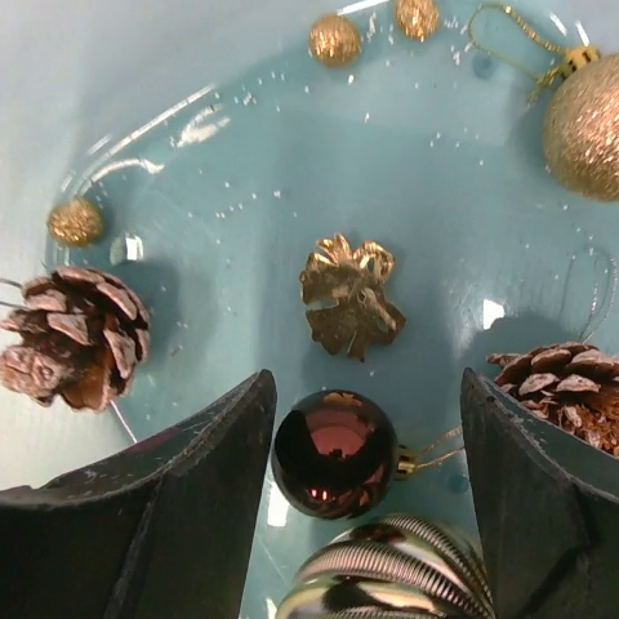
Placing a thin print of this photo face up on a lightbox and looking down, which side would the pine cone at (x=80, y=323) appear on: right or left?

left

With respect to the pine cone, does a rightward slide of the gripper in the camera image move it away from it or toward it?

away from it

